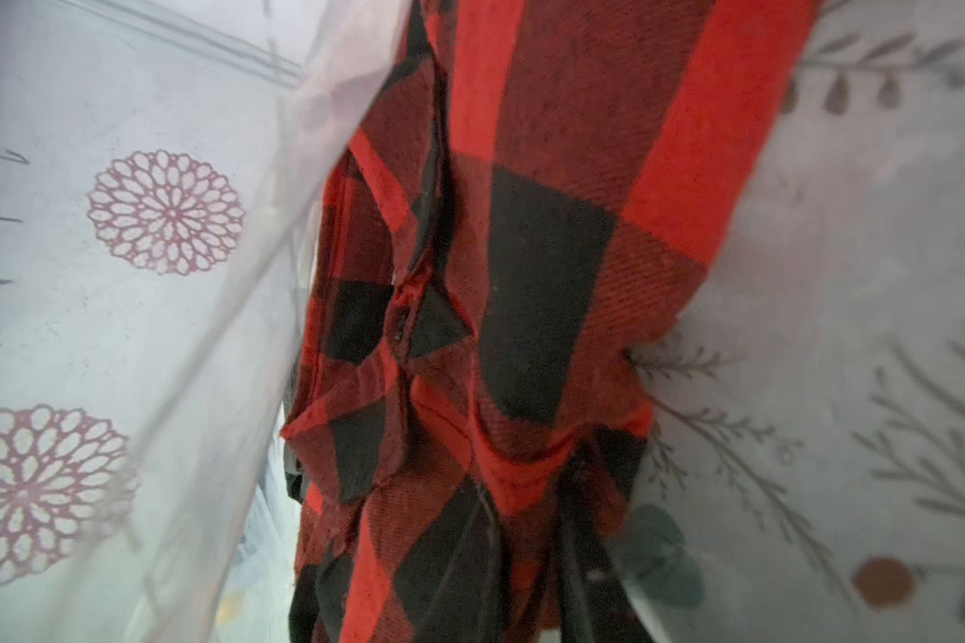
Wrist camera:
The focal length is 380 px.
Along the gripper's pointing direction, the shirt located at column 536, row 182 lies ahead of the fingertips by 0.01 meters.
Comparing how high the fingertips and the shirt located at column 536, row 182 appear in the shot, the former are lower.
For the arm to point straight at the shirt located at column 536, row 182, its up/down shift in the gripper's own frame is 0.07 meters up.
